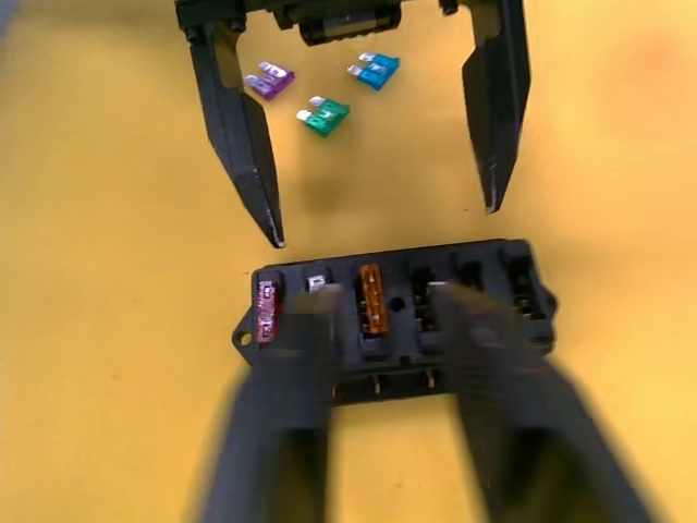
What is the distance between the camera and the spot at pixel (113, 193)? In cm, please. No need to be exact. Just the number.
17
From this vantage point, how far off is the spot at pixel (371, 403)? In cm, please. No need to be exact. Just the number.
14
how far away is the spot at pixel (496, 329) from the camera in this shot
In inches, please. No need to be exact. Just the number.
3
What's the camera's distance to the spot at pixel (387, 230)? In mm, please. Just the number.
166
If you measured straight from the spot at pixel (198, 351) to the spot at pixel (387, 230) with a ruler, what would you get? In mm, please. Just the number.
82
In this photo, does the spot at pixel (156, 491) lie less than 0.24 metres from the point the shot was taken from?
yes
